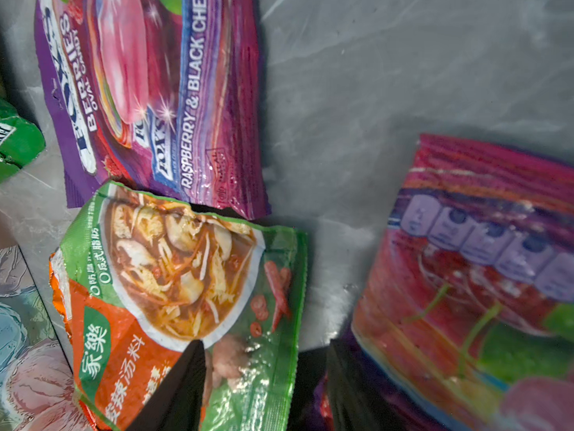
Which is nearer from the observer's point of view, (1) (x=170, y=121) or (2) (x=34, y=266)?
(1) (x=170, y=121)

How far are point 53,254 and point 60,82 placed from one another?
158 mm

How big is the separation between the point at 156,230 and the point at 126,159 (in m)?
0.037

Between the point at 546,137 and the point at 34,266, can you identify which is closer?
the point at 546,137

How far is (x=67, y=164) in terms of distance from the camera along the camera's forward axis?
0.576 feet

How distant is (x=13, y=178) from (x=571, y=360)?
15.92 inches

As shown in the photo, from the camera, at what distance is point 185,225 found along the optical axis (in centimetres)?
12.8

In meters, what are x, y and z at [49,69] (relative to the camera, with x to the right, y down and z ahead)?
(-0.155, -0.089, 0.155)

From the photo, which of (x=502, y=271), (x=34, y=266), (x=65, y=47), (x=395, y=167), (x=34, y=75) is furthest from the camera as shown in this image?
(x=34, y=266)

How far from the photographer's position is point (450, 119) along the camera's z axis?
0.289 ft

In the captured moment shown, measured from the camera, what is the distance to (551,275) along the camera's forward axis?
0.072 m

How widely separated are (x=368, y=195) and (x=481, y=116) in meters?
0.041

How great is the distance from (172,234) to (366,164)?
0.319ft

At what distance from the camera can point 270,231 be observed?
112mm

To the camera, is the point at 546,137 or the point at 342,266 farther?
the point at 342,266

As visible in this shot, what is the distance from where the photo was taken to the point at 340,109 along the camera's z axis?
10.1 centimetres

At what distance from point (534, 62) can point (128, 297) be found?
0.188 metres

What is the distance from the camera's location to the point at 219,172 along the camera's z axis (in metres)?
0.105

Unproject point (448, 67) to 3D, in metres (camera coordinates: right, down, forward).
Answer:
(0.050, -0.044, 0.085)

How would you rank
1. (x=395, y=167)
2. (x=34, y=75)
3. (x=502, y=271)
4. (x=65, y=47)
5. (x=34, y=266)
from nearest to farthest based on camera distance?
1. (x=502, y=271)
2. (x=395, y=167)
3. (x=65, y=47)
4. (x=34, y=75)
5. (x=34, y=266)

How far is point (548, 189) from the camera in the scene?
0.234ft

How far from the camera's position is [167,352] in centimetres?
12.8

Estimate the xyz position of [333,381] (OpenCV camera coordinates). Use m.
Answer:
(0.015, 0.052, 0.093)
